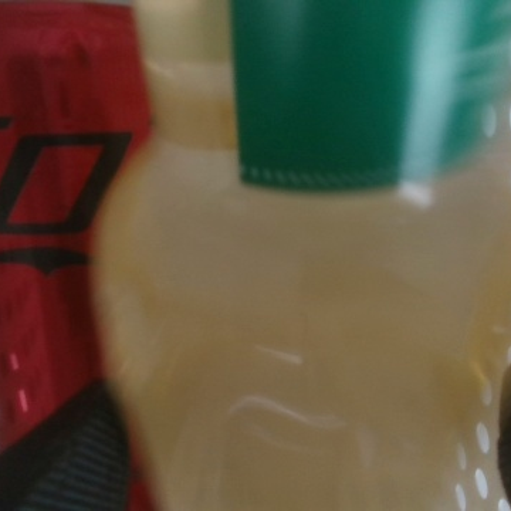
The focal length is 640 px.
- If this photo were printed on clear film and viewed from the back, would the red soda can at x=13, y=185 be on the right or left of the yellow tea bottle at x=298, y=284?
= right
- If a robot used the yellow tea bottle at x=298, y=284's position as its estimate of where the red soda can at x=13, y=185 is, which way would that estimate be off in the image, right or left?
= right
